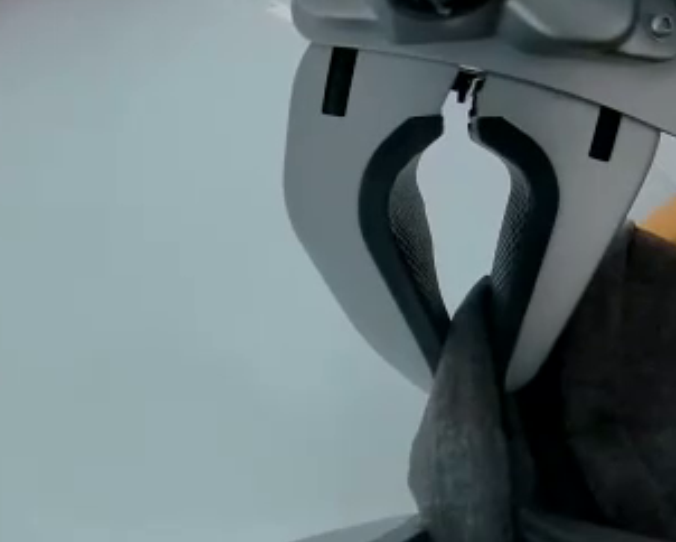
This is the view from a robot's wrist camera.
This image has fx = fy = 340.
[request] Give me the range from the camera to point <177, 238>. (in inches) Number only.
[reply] 20
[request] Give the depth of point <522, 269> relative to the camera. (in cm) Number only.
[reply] 9
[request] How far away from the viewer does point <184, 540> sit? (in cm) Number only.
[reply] 29
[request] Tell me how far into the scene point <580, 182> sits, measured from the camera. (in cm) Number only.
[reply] 7
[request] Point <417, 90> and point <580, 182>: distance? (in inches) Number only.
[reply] 2
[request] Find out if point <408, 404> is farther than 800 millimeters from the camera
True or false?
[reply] False.
